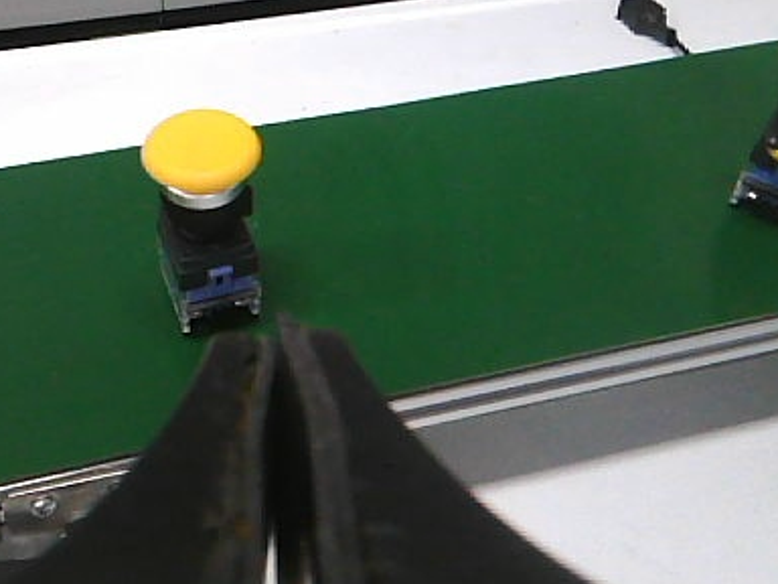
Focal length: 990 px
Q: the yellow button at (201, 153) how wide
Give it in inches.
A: It measures about 1.5 inches.
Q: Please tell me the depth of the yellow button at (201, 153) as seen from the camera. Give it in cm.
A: Around 31.2 centimeters.
